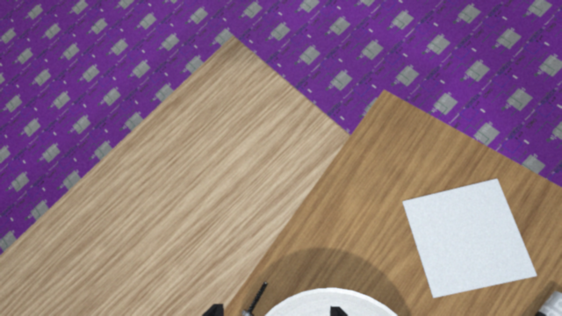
Prompt: dist the bolt located at (255, 301) to the tile located at (467, 239)? (Unit: centimetres) No need to be exact. Tell me briefly.
Response: Roughly 24 centimeters in a straight line.

Prompt: Going by depth from the camera, is pixel (284, 111) the nearer one relative to pixel (412, 301)? Reply YES or NO.
Response: NO

Prompt: Which is more close to camera, the tile located at (467, 239) or pixel (1, 107)? Tell me briefly.
Response: The tile located at (467, 239), it seems.

Prompt: Less than 23 centimeters between the lens and the bolt located at (255, 301)? Reply YES or NO.
Response: NO

Prompt: Between pixel (292, 155) and pixel (518, 140), what's closest to the camera? Tell me briefly.
Response: Pixel (292, 155).

Prompt: What distance is there between pixel (412, 301) and pixel (1, 107)? (Unit: centimetres) No need to be exact. Tell me briefly.
Response: Looks like 189 centimeters.

Prompt: Tell me the distance from the viewpoint to pixel (555, 239). (Unit: centimetres) No need to be exact. Tell me briefly.
Response: It's roughly 40 centimeters from the lens.

